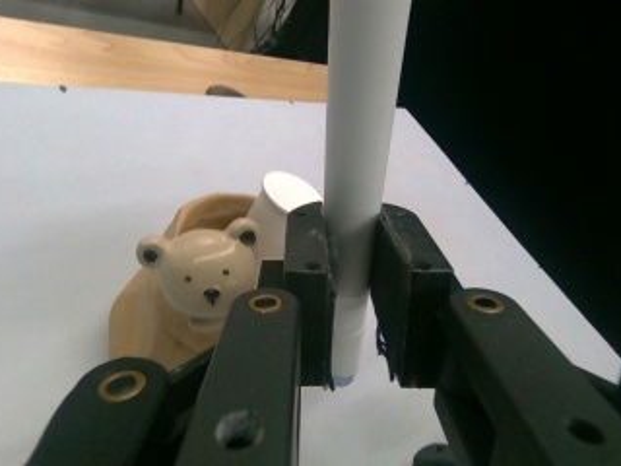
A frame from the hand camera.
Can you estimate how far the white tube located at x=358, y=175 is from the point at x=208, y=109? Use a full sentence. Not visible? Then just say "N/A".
The point at x=208, y=109 and the white tube located at x=358, y=175 are 27.1 cm apart.
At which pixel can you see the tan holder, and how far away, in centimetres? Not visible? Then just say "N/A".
x=185, y=282, 11.7 cm
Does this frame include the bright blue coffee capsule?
No.
